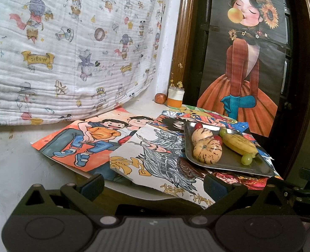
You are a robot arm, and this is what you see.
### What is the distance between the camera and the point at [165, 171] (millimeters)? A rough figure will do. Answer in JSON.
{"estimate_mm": 219}

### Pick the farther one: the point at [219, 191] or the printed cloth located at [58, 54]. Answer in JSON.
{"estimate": "printed cloth located at [58, 54]"}

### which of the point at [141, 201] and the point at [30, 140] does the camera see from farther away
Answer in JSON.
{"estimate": "point at [30, 140]"}

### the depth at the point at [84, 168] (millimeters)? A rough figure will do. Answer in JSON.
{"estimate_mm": 203}

